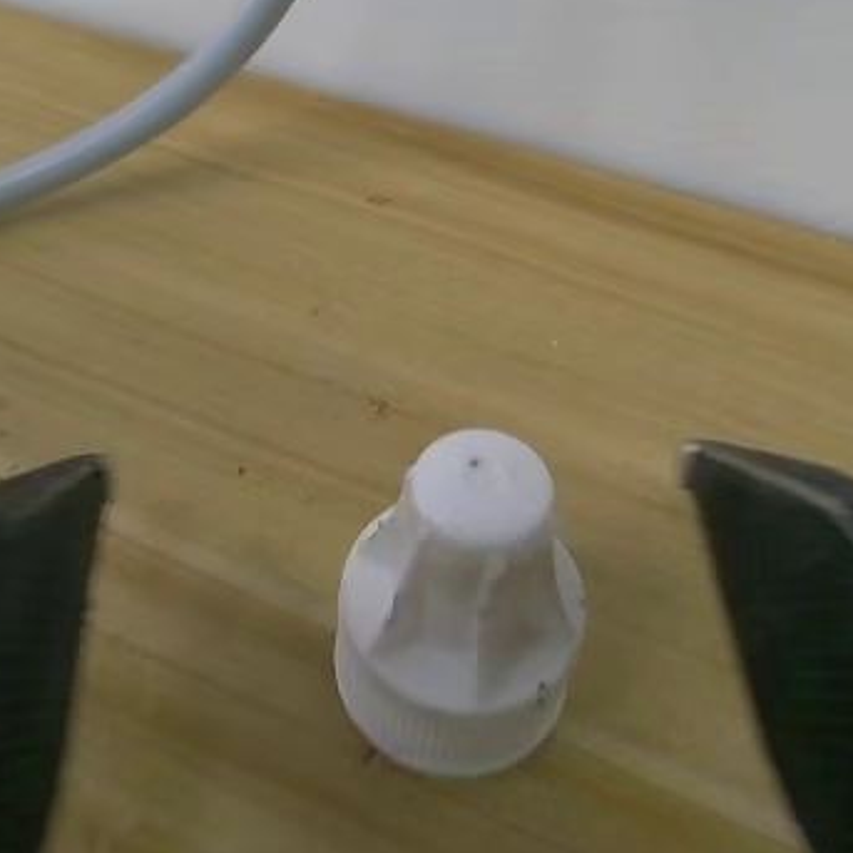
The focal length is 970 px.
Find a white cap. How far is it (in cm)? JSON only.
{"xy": [458, 635], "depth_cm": 9.7}
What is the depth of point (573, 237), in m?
0.173
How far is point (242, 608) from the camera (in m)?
0.122
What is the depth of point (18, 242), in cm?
16.9
